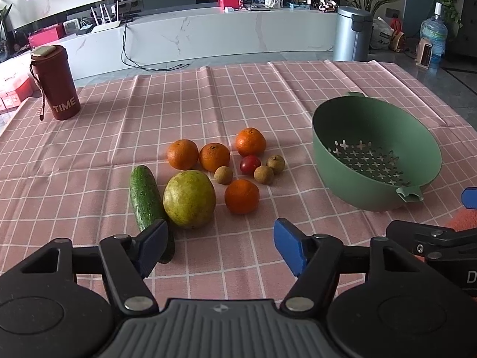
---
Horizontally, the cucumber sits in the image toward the left.
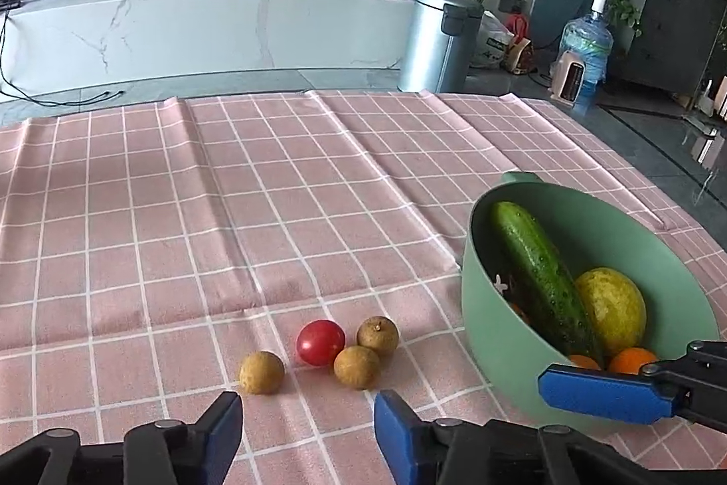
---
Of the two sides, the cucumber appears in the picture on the right.
